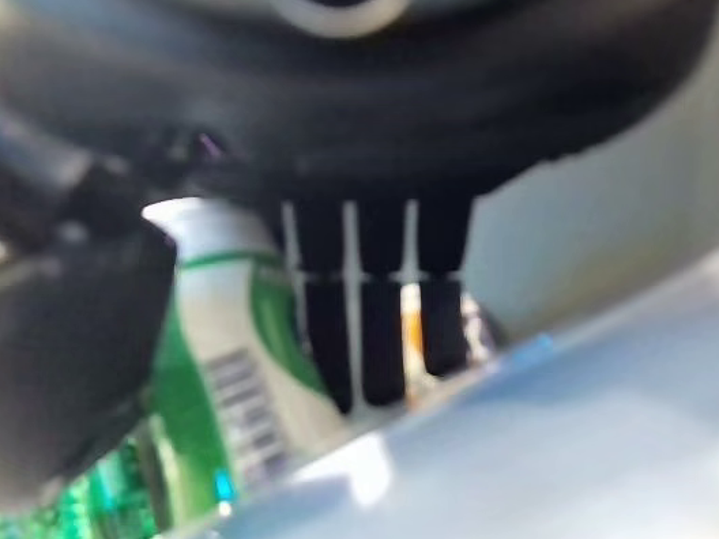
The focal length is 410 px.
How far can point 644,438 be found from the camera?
50 mm

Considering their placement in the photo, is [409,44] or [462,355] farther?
[462,355]

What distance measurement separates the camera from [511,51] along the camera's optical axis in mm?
55

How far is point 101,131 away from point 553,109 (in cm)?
6.4

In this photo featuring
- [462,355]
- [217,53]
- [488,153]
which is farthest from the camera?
[462,355]

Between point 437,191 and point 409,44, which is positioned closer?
point 409,44

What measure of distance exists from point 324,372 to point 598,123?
0.070 metres

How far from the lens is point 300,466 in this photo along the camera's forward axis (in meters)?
0.061

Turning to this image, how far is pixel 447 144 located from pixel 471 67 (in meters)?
0.013

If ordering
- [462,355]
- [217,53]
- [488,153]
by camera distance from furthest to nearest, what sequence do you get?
[462,355], [488,153], [217,53]

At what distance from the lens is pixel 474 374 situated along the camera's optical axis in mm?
61

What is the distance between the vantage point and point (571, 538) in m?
0.044

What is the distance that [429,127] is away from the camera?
0.201ft

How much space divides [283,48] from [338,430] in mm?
56

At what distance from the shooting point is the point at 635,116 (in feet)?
0.223

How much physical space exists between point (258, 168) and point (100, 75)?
2.2 centimetres

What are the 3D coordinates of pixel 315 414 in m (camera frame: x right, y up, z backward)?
(-0.007, -0.023, -0.066)

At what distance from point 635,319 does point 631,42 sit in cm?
4.5

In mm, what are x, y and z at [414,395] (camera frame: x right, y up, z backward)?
(13, -31, -99)

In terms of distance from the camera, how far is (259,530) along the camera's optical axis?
0.062 m

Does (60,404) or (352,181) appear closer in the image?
(60,404)

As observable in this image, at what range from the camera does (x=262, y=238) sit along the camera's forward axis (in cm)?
7.6

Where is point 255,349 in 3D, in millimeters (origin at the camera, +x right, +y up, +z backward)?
(-16, -13, -65)
